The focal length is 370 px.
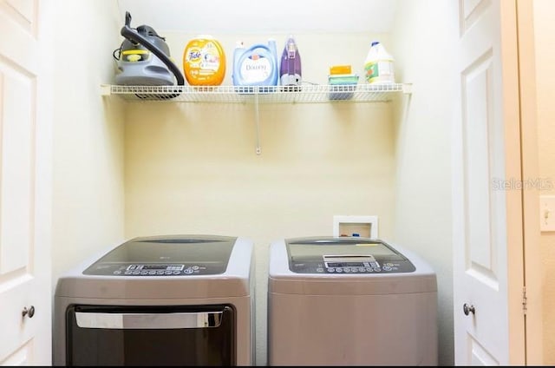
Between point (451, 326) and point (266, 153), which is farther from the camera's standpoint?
point (266, 153)

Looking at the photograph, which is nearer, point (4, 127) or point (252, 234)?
point (4, 127)

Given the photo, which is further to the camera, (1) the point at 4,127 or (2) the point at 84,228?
(2) the point at 84,228

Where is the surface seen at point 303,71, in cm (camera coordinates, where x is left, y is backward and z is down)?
(-15, -212, -64)

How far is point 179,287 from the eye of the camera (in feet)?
4.03

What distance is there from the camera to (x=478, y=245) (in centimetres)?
113

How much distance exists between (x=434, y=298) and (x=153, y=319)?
0.96 meters

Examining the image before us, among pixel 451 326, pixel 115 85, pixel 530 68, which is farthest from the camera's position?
pixel 115 85

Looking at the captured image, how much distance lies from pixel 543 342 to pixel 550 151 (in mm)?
592

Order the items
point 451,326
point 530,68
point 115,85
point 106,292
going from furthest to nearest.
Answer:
point 115,85
point 451,326
point 106,292
point 530,68

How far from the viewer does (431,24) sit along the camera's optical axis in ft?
5.28

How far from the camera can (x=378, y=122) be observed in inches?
83.5

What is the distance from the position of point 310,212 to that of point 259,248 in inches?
13.9

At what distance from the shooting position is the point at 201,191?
2.09 meters

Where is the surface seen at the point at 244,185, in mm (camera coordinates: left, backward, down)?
(188, -2094, 7)

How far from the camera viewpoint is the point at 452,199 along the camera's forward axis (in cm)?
136

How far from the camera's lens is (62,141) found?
4.65ft

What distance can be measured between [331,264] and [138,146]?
1.31m

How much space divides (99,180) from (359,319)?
1.29 metres

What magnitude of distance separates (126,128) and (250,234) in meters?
0.92

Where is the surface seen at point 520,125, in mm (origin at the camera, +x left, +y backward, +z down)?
(-616, -942, -148)

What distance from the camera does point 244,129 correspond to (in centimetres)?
211

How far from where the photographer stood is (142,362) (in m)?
1.22
